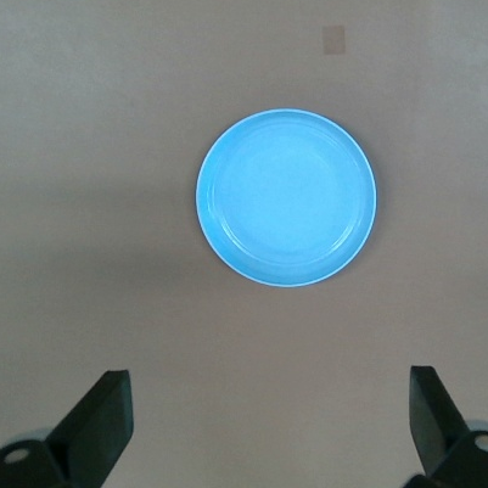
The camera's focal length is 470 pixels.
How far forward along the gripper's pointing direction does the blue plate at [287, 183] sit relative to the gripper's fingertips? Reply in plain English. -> Close to 375 millimetres.
